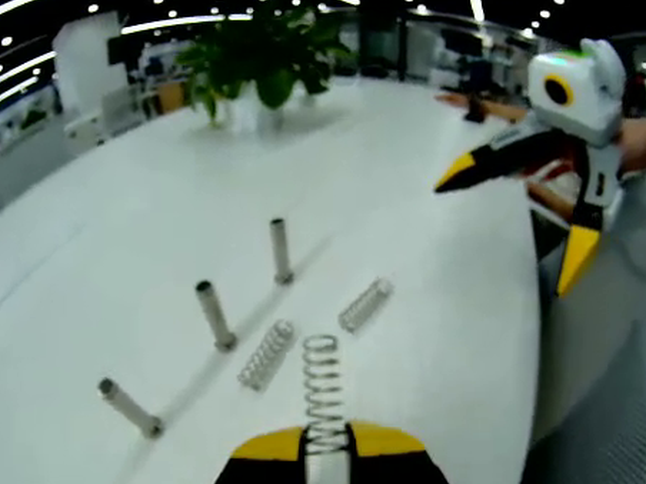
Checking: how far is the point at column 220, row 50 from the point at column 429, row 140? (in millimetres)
464
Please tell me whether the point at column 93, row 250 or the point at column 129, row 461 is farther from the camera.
point at column 93, row 250
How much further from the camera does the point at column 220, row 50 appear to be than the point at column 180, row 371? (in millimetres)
315
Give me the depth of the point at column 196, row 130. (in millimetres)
713
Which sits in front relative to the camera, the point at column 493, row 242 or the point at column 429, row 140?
point at column 493, row 242
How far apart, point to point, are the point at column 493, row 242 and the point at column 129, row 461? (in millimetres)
388
